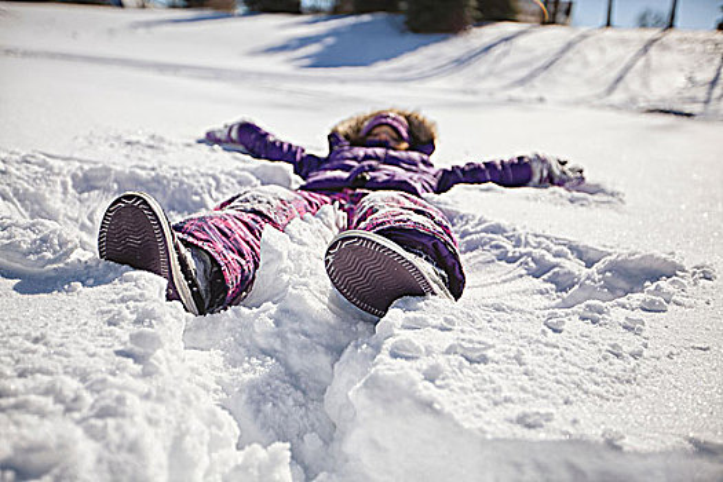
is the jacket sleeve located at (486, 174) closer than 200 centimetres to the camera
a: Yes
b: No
a
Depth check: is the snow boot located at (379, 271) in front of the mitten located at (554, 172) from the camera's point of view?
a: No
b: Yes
b
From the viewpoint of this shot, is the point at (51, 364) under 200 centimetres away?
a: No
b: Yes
b
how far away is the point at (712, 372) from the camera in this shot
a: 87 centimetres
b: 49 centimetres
a
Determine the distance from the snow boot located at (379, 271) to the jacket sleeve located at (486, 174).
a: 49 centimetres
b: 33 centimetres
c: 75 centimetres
c
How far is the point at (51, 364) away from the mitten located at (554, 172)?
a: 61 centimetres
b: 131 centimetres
b
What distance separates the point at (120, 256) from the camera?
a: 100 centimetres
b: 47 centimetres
a
